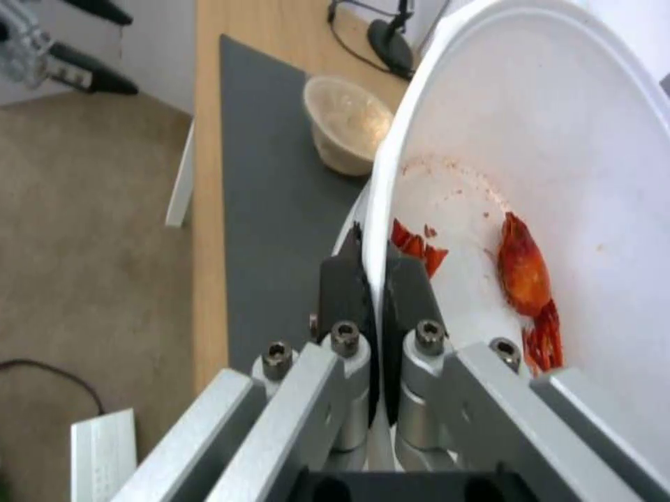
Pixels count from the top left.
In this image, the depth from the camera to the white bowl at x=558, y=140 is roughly 19cm.
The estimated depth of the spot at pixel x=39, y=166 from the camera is 108cm.
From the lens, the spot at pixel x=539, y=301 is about 21cm away.
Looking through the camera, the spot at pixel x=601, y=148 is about 19cm away.
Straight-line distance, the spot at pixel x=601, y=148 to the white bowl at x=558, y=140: 2cm.
